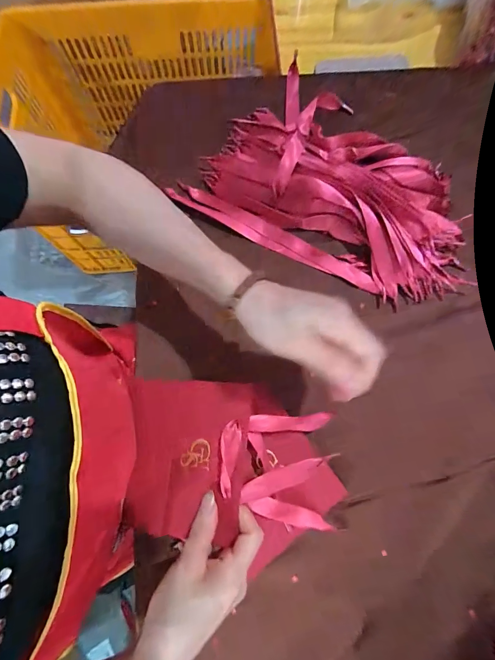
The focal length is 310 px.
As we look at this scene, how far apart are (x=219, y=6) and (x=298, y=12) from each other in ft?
0.733

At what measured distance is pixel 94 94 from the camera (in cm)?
89.4

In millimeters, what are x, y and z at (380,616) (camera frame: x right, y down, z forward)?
(128, 275, 293)

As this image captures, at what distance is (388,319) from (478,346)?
108 mm

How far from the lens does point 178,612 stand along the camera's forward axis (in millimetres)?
219

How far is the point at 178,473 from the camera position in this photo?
300 millimetres

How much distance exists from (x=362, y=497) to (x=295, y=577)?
10.2cm

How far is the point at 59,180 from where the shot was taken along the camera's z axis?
25.6cm

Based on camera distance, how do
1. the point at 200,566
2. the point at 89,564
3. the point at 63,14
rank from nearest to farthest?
the point at 89,564, the point at 200,566, the point at 63,14

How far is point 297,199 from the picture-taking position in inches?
15.09

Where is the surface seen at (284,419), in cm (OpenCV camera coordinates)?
(3.8, 8.9, 30.7)

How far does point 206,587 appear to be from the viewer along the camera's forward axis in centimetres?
22.8

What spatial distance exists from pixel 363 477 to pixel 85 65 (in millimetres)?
1131

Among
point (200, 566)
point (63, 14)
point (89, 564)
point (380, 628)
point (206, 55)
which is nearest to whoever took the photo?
point (89, 564)

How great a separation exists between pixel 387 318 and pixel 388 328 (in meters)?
0.013

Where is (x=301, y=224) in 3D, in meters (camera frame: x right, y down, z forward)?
(0.069, -0.135, 0.392)

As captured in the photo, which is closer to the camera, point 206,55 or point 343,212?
point 343,212

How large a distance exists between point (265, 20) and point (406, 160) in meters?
0.642

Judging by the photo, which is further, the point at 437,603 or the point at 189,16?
the point at 189,16

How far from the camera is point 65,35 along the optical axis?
28.92 inches

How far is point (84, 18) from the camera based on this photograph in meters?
0.703

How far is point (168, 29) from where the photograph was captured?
0.755 m
